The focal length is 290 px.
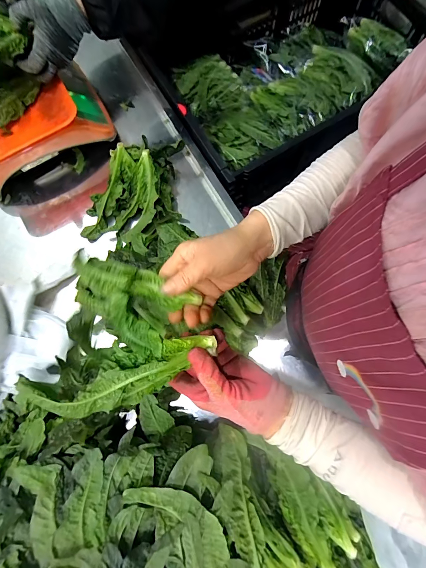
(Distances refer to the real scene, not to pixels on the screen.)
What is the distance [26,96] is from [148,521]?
0.680m

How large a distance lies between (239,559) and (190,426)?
0.535 ft

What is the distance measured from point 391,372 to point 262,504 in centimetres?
28.7

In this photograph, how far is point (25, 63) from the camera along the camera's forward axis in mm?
453

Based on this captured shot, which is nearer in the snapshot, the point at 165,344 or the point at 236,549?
the point at 165,344

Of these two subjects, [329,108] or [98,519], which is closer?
[98,519]

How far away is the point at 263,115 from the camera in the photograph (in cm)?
65.1

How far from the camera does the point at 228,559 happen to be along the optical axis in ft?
1.096

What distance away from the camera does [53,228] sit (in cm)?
59.5

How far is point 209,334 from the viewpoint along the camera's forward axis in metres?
0.335

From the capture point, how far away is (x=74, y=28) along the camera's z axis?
0.452 meters

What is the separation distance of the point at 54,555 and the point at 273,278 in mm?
455

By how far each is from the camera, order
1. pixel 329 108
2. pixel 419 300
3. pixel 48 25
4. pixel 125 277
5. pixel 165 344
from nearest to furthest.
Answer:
pixel 419 300 → pixel 165 344 → pixel 125 277 → pixel 48 25 → pixel 329 108

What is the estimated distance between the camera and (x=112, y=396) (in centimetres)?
29.6

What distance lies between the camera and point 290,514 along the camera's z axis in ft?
1.309

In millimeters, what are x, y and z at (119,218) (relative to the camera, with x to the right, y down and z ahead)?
(-187, -132, 585)

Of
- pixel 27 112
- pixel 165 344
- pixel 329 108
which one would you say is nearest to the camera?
pixel 165 344

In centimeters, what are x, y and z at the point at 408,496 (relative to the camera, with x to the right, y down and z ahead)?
(19.0, 20.6, 28.1)

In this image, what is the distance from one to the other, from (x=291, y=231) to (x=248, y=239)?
0.216 feet

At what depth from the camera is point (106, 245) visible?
597 millimetres

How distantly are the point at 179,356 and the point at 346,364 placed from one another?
0.544 ft

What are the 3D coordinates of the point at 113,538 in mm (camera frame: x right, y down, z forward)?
(-112, 287, 327)

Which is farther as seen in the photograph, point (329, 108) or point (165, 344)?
point (329, 108)
